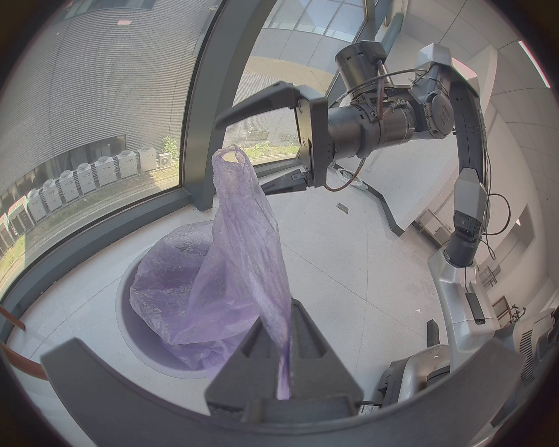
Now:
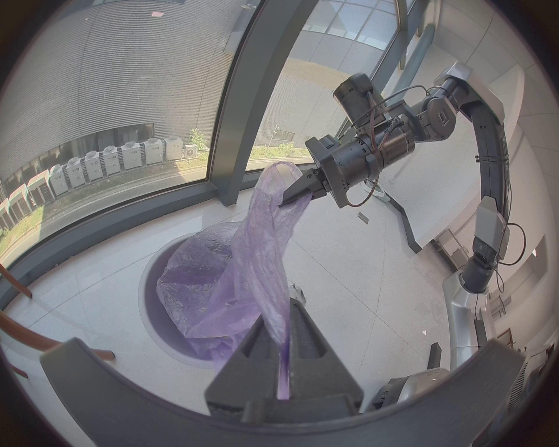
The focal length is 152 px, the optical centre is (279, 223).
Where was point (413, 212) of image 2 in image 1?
[392, 197]
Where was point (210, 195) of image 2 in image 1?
[185, 202]
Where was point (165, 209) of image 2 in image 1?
[141, 221]
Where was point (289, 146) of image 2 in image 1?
[265, 145]
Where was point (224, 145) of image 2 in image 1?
[194, 149]
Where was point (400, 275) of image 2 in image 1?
[385, 259]
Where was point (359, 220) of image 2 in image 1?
[339, 210]
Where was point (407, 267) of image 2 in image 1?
[392, 250]
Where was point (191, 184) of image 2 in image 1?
[164, 193]
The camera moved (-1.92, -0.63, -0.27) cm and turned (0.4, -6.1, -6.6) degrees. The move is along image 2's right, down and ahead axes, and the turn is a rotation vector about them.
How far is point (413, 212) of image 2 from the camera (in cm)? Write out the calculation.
Same point in image 1: (392, 197)
Lens distortion: too large to triangulate
Depth ≈ 182.6 cm
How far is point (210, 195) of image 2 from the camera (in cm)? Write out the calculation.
Same point in image 1: (185, 202)
Lens distortion: too large to triangulate
Depth ≈ 64.3 cm
